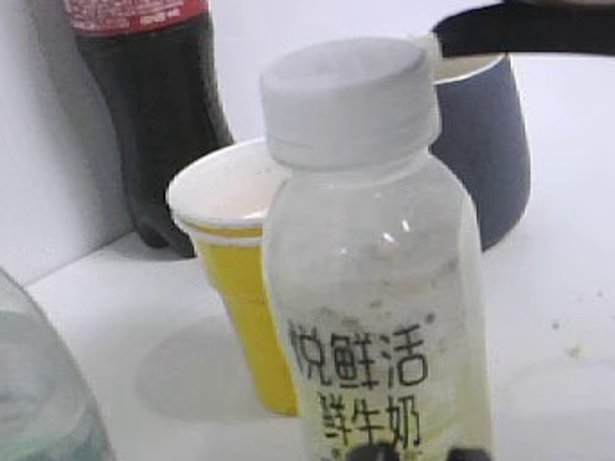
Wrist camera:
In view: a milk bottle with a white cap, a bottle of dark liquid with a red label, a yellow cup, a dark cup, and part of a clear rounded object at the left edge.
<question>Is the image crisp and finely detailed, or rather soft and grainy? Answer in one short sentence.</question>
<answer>The image is rather soft and grainy.</answer>
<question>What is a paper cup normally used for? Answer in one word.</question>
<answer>Drinking</answer>
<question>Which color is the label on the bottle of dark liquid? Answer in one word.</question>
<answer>Red</answer>
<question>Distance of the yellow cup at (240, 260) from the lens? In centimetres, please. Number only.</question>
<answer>29.0</answer>
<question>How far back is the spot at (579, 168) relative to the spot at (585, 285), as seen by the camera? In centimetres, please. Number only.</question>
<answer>10.5</answer>
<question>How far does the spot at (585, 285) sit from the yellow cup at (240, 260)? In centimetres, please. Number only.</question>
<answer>16.2</answer>
